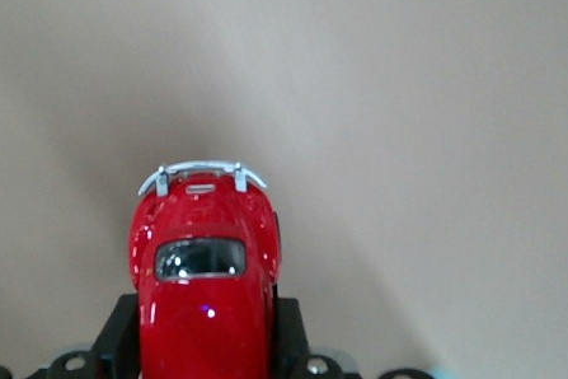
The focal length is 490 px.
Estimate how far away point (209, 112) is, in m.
0.31
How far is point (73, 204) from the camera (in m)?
0.32
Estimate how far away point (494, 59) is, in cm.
31.4
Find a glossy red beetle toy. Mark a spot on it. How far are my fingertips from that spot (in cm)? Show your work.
Where the fingertips would meet: pixel (212, 326), depth ~ 16.4 cm
Glossy red beetle toy: pixel (203, 241), depth ~ 14.0 cm
Forward = object depth - fingertip depth = 14.0 - 16.4 = -2.4 cm
Right of the fingertips ~ -0.1 cm
Down from the fingertips ~ -3.3 cm
Straight-line distance = sqrt(forward**2 + right**2 + down**2) = sqrt((-2.4)**2 + (-0.1)**2 + (-3.3)**2) = 4.1 cm
